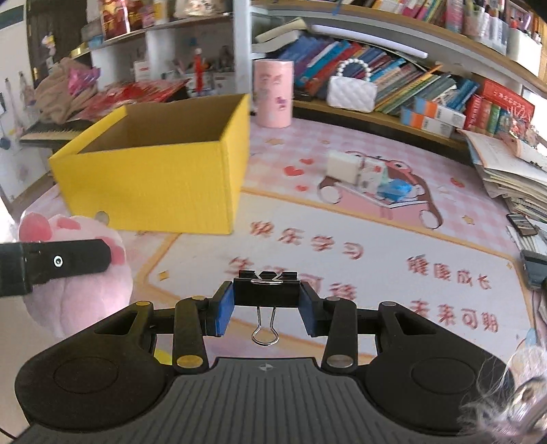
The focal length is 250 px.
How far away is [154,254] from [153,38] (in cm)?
87.6

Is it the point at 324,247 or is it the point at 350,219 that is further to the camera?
the point at 350,219

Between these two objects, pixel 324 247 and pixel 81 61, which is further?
pixel 81 61

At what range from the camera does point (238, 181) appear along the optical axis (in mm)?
338

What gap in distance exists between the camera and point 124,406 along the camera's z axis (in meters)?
0.04

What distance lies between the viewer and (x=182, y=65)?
0.79 m

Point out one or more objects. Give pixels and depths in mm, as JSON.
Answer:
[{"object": "white quilted purse", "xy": [352, 92], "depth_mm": 554}, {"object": "black binder clip", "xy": [267, 292], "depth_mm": 128}, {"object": "box", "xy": [154, 184], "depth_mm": 254}, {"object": "pink cylinder", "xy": [274, 92], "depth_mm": 510}]

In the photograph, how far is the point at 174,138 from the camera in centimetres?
43.3

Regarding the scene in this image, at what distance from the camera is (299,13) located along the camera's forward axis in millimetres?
536

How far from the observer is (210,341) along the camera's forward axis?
0.21 meters

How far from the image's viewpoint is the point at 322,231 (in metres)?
0.31

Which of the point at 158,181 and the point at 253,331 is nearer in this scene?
the point at 253,331

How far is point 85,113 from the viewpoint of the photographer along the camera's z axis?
61.0 cm

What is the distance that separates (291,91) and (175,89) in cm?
38.1

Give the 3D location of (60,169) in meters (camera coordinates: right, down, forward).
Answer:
(-0.255, -0.072, 0.239)

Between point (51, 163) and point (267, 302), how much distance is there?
12.35 inches

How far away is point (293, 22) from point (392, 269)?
65.8cm

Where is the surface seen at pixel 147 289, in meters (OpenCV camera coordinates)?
(-0.121, 0.066, 0.242)
